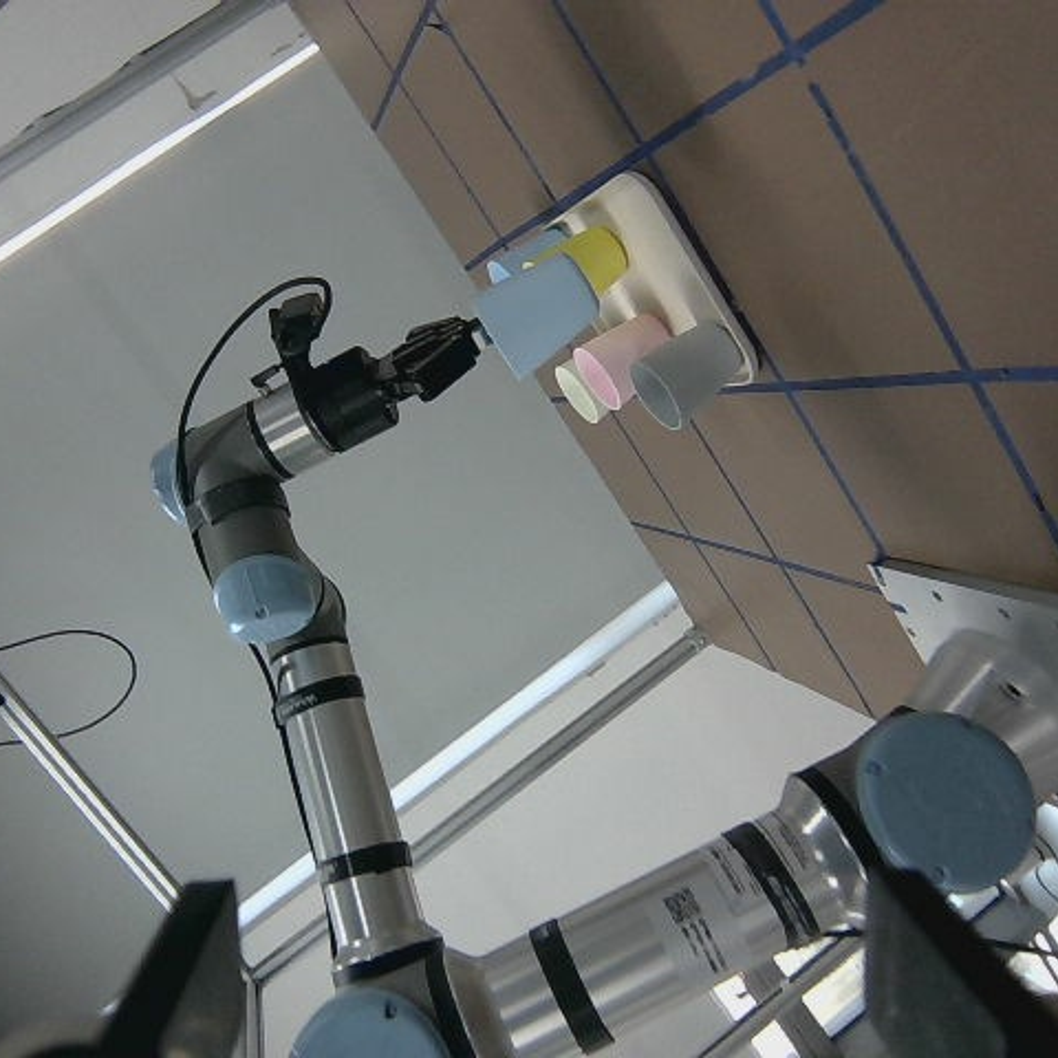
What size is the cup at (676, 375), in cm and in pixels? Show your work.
Physical span ≈ 10.2 cm
Edge pixels: (645, 407), (723, 329)
Apparent span = √((723 − 645)² + (407 − 329)²) = 110 px
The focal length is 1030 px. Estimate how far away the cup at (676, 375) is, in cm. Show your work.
Distance = focal length × physical span ÷ apparent span = 1030 × 10.2 ÷ 110 = 95.5 cm
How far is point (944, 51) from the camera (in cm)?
52.6
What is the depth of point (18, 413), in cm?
248.1
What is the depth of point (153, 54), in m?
1.417
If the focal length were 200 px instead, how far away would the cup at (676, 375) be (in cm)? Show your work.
Distance = focal length × physical span ÷ apparent span = 200 × 10.2 ÷ 110 = 18.5 cm
